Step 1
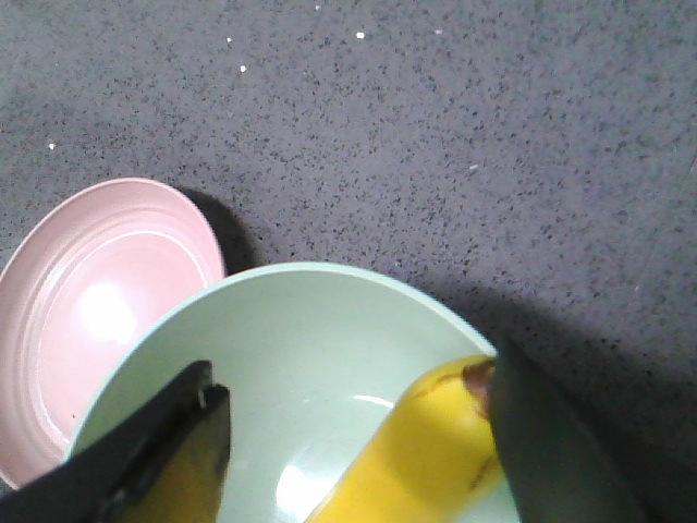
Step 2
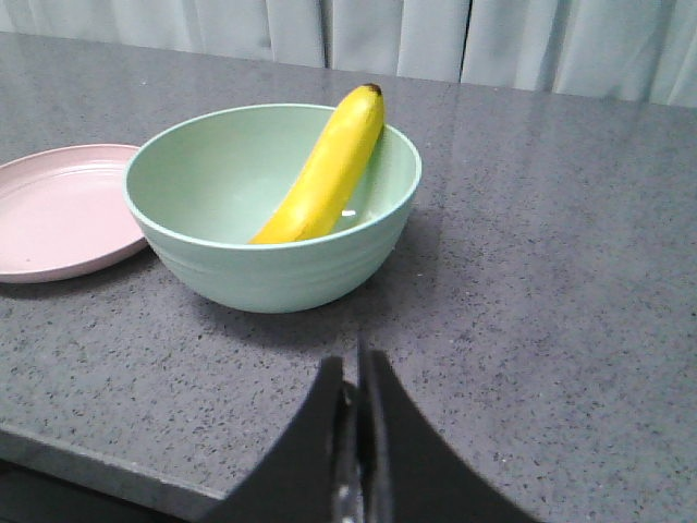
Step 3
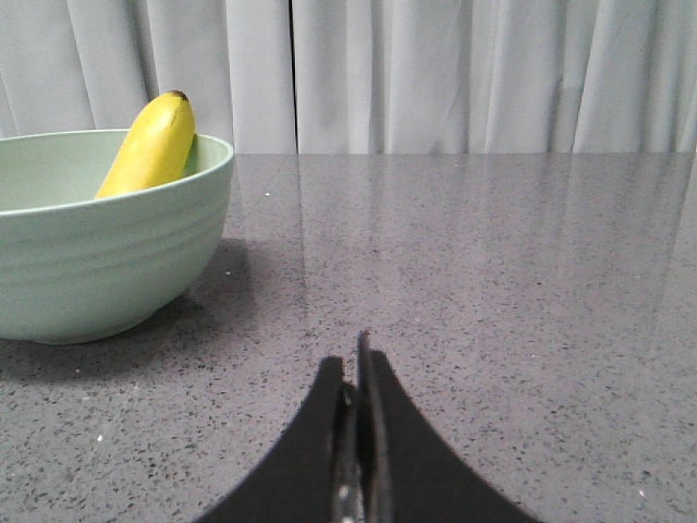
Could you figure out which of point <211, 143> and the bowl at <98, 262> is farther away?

point <211, 143>

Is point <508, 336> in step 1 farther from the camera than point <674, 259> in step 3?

nope

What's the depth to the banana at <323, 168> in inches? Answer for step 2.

15 inches

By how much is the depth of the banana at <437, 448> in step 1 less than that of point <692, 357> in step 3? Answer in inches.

6 inches

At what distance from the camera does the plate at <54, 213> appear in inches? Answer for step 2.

19 inches

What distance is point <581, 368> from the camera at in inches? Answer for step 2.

13 inches

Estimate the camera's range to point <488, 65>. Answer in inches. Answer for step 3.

27 inches

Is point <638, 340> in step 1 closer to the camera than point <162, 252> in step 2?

yep

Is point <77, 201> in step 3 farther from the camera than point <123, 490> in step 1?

yep

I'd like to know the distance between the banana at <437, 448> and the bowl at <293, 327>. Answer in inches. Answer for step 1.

4 inches

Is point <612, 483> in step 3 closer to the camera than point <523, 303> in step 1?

yep

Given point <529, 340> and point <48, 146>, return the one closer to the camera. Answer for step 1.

point <529, 340>

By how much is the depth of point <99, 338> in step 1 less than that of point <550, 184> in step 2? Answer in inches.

7 inches

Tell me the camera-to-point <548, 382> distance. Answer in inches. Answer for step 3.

11 inches

